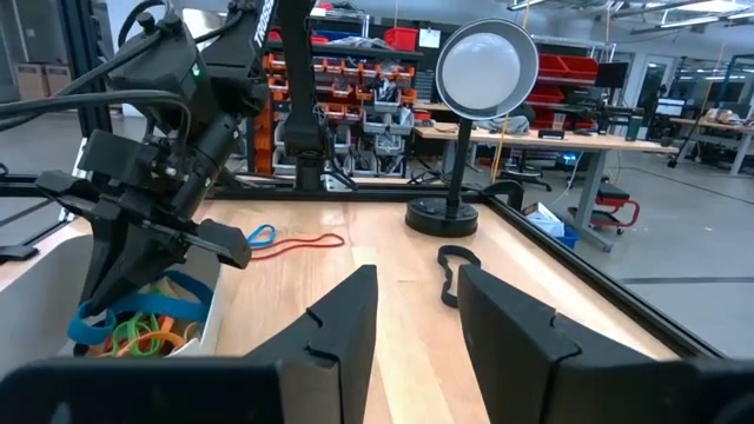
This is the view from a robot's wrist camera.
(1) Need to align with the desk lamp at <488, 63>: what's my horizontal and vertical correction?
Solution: 12.2 cm to the right; 6.4 cm up
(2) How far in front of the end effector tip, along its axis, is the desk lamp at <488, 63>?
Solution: About 40.7 cm
